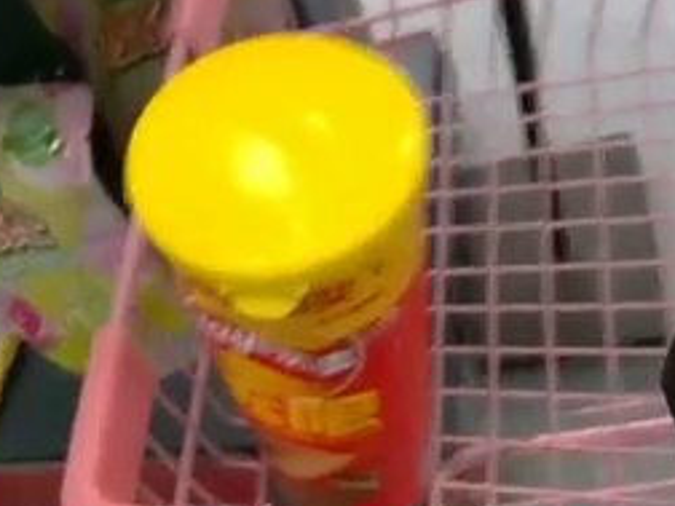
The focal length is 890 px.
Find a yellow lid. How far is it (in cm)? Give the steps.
Pixel: (279, 145)
Edge pixels: (156, 245), (402, 73)
Size in the image = √((402 − 156)² + (245 − 73)²) = 300 px
True size ≈ 7.5 cm
Depth = focal length × true size / size in the image = 890 × 7.5 / 300 = 22.2 cm
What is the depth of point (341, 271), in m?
0.210
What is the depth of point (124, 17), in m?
0.539
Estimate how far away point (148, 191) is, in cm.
21.7
